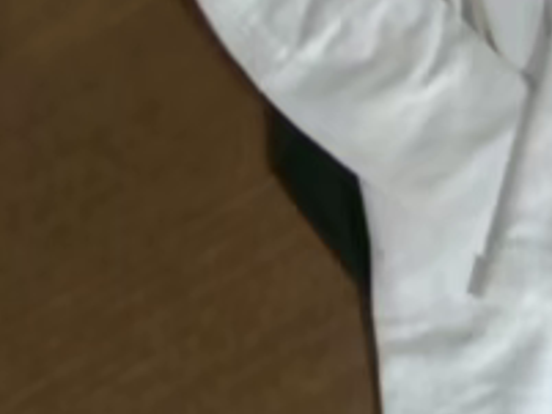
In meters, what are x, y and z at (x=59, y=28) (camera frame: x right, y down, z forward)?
(-0.073, -0.061, 0.309)

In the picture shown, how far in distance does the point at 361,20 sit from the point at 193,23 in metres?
0.062

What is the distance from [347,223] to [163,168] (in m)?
0.064

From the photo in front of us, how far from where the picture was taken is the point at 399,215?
0.278 m

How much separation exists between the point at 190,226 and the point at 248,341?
4.2cm

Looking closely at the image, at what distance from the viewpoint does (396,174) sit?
27.6cm

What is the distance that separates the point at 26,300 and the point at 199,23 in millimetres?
109

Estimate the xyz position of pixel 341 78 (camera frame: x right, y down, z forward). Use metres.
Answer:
(0.021, -0.041, 0.281)

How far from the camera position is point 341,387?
0.288 meters

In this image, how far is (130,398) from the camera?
0.290 meters

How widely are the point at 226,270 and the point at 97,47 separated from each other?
0.288 ft

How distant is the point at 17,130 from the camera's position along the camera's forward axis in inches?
11.98

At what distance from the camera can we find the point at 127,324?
293 millimetres

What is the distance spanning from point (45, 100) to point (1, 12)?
35 mm

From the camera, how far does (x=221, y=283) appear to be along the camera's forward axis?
0.294m

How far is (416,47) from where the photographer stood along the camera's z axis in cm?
27.3

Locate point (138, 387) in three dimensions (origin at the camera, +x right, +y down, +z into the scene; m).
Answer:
(-0.044, 0.058, 0.290)

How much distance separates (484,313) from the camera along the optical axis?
270 mm
